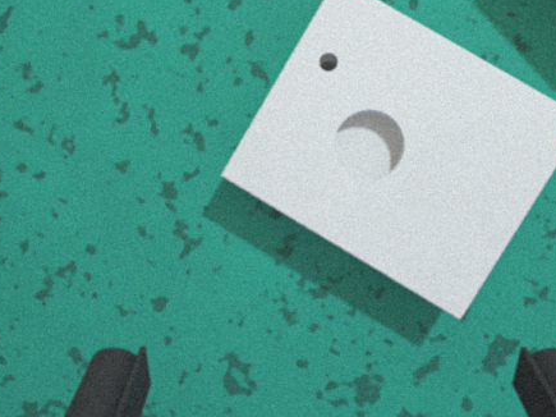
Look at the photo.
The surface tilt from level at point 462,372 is 0°.
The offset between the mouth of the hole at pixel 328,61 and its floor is 1.4 cm.
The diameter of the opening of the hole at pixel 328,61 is 0.7 cm.
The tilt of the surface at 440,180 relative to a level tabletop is 0°.
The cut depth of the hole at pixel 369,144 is 0.9 cm.
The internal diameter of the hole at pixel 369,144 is 2.6 cm.
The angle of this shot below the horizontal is 84°.
